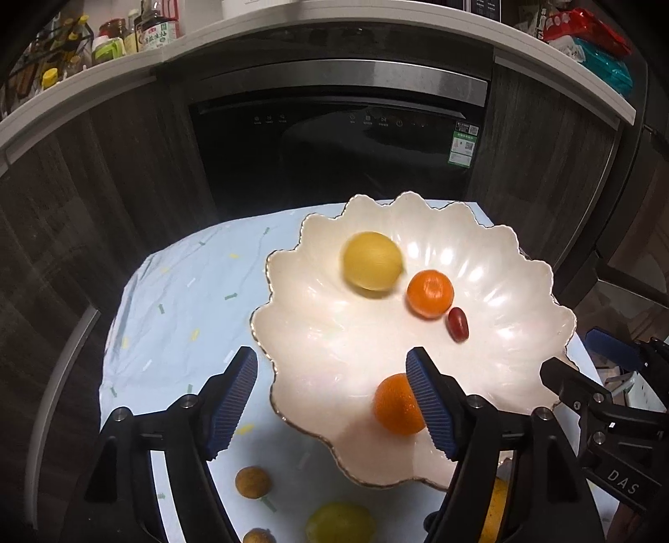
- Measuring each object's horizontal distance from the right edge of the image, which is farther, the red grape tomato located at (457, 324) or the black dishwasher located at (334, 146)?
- The black dishwasher.
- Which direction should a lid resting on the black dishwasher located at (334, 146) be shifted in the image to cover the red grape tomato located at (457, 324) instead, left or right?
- Right.
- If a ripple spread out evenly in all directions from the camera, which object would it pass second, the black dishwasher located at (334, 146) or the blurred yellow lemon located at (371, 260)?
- The black dishwasher.
